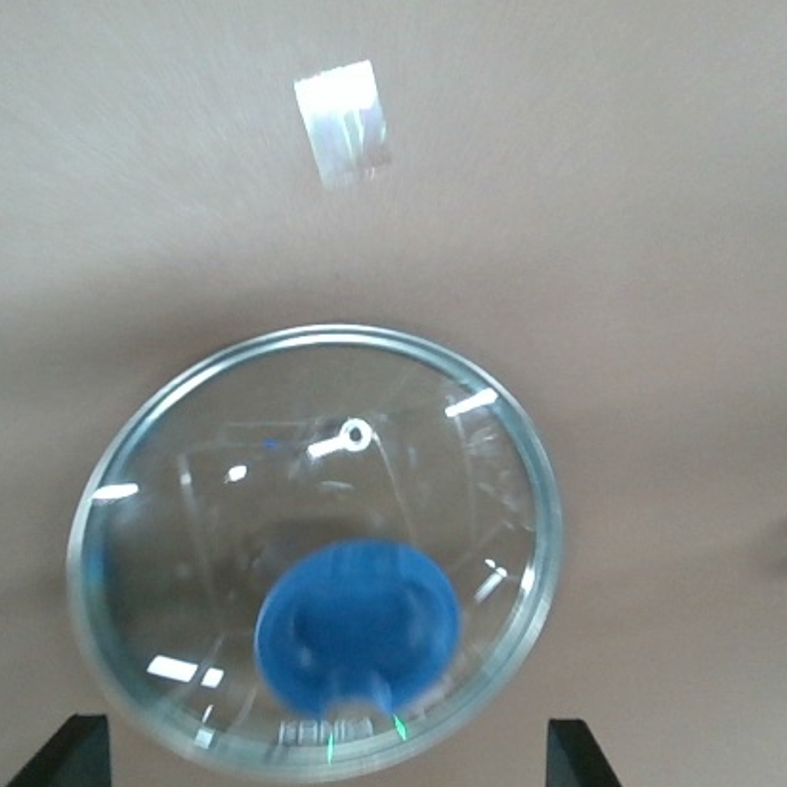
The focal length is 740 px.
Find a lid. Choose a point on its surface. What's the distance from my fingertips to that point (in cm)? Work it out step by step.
Where the fingertips would meet: pixel (331, 733), depth ≈ 16.4 cm
Lid: pixel (319, 531), depth ≈ 26.6 cm
Forward = object depth - fingertip depth = 26.6 - 16.4 = 10.2 cm
Right of the fingertips ≈ -1.1 cm
Down from the fingertips ≈ -3.4 cm
Distance = √(forward² + right² + down²) = √(10.2² + (-1.1)² + (-3.4)²) = 10.8 cm
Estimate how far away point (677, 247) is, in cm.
26.7
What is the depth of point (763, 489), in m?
0.31
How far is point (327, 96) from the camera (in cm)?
22.5
